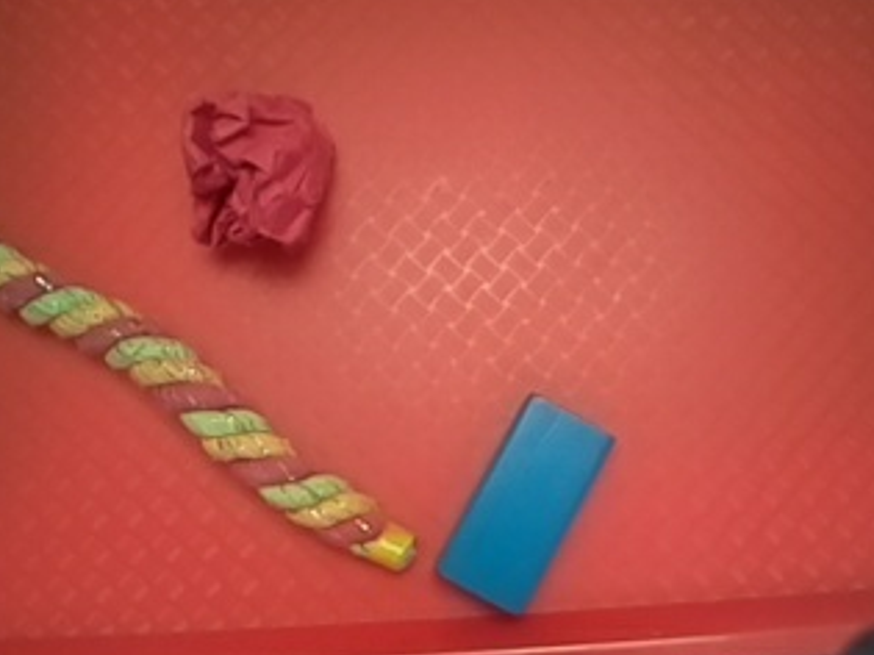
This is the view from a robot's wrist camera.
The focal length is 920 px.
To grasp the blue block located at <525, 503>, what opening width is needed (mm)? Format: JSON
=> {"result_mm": 30}
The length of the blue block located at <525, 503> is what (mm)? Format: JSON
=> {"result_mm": 61}
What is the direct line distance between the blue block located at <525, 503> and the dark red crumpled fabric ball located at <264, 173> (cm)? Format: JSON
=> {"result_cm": 11.8}
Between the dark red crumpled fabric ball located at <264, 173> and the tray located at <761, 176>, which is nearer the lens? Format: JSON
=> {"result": "dark red crumpled fabric ball"}
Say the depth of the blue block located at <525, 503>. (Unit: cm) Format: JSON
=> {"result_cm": 27.0}
